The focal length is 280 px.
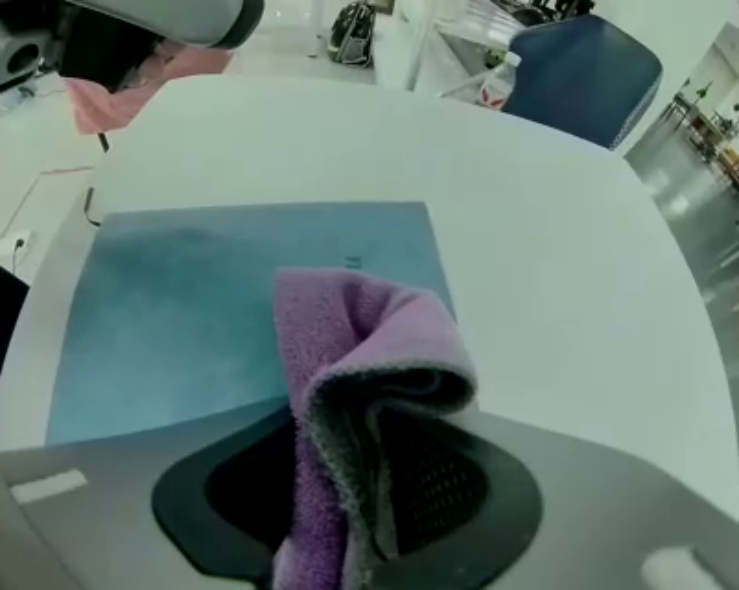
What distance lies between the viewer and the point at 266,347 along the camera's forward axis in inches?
4.93

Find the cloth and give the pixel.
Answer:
[351, 345]

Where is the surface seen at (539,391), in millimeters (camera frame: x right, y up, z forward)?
(101, -59, 152)

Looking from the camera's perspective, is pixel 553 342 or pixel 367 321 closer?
pixel 367 321

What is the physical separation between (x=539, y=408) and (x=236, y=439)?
15.8 centimetres

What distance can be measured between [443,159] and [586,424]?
0.22 m

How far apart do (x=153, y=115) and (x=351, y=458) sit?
0.30m

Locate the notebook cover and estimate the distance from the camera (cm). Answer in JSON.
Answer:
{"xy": [209, 301], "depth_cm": 12.7}

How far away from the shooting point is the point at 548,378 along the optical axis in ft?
0.51

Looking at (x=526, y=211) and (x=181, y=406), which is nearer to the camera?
(x=181, y=406)

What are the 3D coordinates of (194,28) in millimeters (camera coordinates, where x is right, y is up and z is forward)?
(-51, 77, 50)

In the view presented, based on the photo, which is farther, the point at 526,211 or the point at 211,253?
the point at 526,211

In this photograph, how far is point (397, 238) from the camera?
0.16 meters

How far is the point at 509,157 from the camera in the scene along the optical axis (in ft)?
0.77

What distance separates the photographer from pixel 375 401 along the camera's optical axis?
0.331 ft

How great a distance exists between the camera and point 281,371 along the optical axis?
0.12m

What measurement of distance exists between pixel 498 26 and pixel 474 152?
988mm

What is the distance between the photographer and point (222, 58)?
2.089 ft

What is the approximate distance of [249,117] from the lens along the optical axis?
19.4cm
